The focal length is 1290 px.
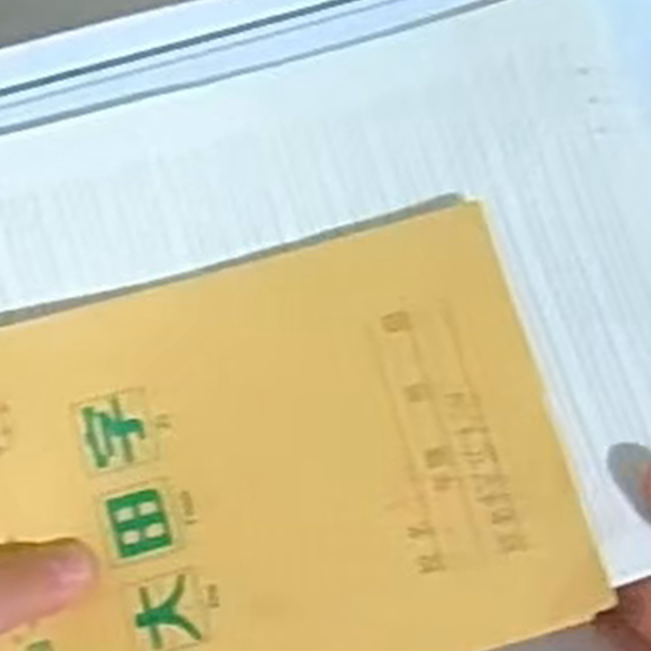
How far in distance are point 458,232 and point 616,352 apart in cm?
6.2

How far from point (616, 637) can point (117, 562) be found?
6.42 inches

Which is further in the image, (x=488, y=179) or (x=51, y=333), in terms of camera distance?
(x=488, y=179)

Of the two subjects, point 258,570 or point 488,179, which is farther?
point 488,179

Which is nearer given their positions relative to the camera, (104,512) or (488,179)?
(104,512)

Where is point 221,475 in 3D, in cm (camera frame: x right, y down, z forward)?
(-3.1, 4.5, 38.4)

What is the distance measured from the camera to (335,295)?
15.73 inches

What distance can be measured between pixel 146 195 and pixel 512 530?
0.149 m

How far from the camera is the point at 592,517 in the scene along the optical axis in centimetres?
39.5

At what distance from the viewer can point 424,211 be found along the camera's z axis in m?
0.412

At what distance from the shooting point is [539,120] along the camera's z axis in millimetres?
423

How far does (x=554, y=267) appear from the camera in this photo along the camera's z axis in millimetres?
415

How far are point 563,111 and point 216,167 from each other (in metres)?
0.113

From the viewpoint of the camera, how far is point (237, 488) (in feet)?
1.259

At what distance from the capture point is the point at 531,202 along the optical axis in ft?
1.370

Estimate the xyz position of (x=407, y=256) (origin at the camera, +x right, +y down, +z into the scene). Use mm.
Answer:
(25, -21, 403)

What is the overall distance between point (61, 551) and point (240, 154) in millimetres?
133

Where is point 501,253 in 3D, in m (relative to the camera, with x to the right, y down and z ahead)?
(0.055, -0.022, 0.412)

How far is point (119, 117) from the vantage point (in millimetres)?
393

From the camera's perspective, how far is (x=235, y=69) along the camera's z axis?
412mm
